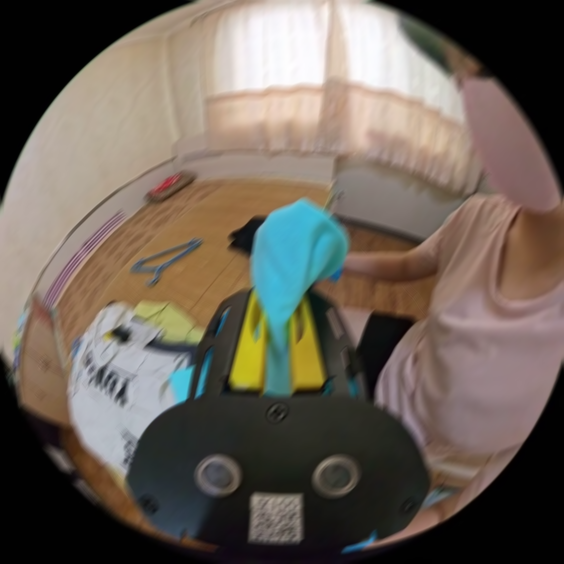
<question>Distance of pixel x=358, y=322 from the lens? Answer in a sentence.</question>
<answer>Its depth is about 0.42 metres.</answer>
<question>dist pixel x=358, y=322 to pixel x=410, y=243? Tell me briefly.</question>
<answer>Looks like 1.82 metres.</answer>
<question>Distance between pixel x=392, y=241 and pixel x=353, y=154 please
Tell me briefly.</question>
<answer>roughly 1.01 metres</answer>
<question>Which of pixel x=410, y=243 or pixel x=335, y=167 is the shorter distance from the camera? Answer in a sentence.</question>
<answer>Pixel x=335, y=167 is closer to the camera.</answer>
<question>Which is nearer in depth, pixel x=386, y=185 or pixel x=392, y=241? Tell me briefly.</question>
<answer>Should be pixel x=386, y=185.</answer>
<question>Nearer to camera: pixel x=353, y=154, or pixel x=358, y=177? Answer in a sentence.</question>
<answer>Pixel x=353, y=154 sits closer.</answer>
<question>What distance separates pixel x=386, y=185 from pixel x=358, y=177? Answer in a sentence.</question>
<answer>They're about 0.28 metres apart.</answer>
